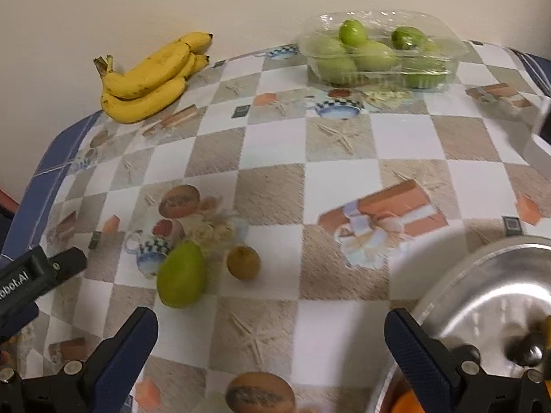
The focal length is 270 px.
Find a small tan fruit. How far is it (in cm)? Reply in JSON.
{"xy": [244, 260], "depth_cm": 19.5}
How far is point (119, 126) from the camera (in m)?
0.400
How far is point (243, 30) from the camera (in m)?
0.339
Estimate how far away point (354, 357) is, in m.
0.162
